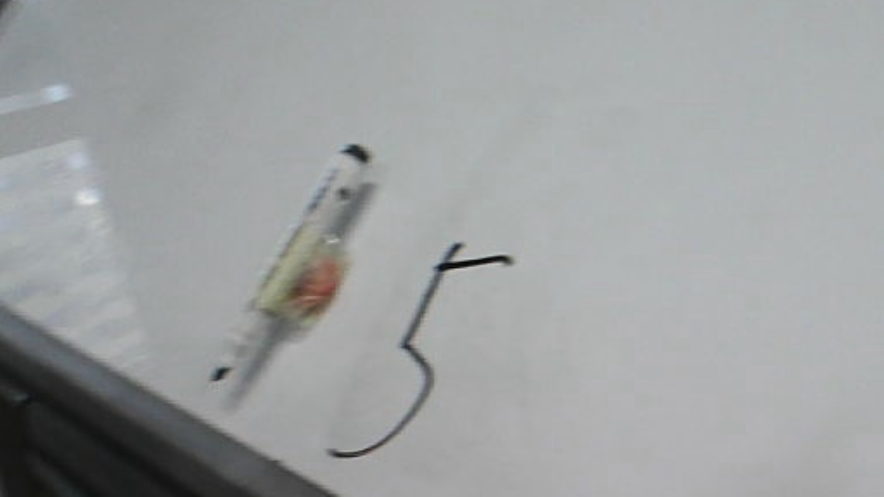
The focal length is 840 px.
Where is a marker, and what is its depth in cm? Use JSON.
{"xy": [319, 225], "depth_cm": 43.0}
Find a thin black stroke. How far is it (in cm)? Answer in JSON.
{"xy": [450, 262], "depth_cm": 40.0}
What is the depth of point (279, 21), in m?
0.544
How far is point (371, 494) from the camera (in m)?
0.372
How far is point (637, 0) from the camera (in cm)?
39.8
